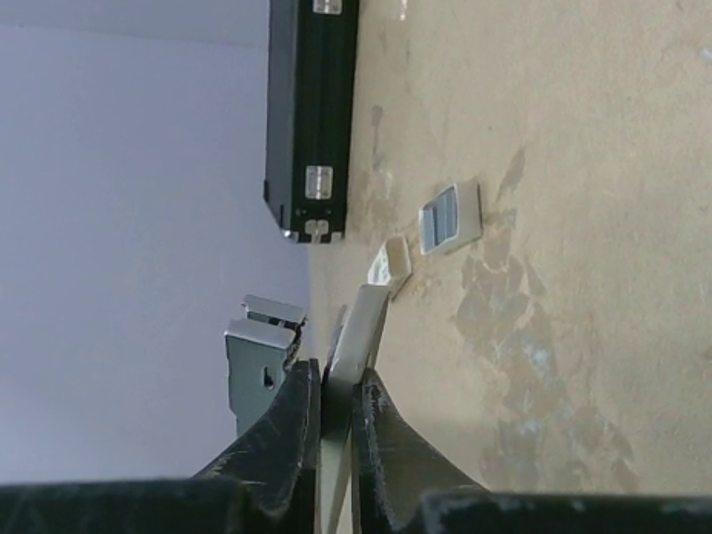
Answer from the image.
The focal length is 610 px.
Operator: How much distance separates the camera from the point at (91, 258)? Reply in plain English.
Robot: It's about 806mm away.
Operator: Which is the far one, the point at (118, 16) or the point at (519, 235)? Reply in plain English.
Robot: The point at (118, 16), I'd say.
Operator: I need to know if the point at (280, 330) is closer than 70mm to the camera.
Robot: nope
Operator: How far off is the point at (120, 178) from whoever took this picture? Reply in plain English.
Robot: About 838mm from the camera.
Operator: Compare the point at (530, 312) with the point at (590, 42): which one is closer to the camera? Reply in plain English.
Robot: I'd say the point at (590, 42).
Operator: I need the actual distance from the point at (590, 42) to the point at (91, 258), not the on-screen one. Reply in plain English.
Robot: It comes to 726mm.
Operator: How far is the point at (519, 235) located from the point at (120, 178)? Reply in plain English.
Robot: Approximately 690mm.
